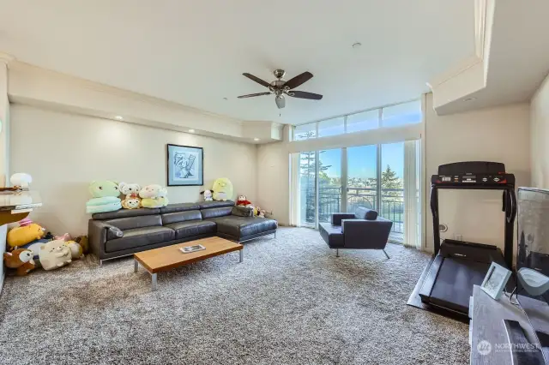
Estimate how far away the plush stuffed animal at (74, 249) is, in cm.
360.0
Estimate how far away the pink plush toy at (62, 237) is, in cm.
372.6
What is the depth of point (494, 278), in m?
1.765
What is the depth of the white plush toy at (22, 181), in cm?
314.8
